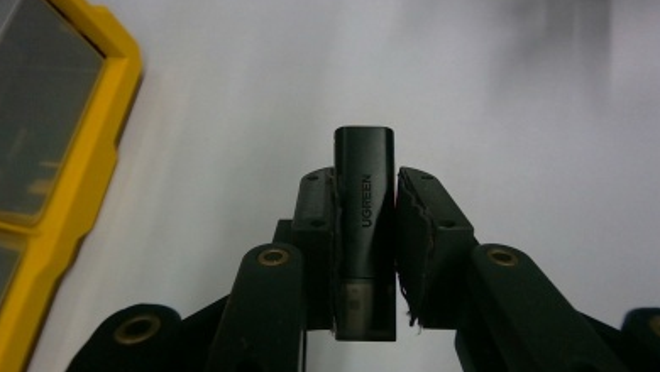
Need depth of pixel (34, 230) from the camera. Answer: roughly 7.8 inches
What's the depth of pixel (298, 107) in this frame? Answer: roughly 9.5 inches
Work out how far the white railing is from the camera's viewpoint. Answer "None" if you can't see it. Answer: None
